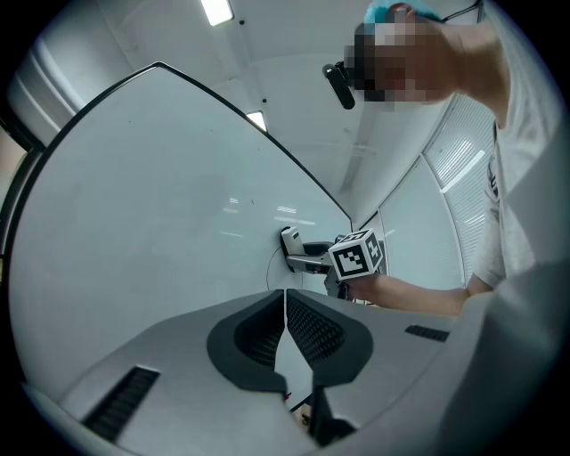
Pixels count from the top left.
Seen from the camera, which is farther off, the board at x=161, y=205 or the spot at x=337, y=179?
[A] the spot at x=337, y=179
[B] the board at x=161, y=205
[A] the spot at x=337, y=179
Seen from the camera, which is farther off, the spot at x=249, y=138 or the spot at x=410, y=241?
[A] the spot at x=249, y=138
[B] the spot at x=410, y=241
[B] the spot at x=410, y=241
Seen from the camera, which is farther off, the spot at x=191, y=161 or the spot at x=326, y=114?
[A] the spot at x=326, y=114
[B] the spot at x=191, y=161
[A] the spot at x=326, y=114
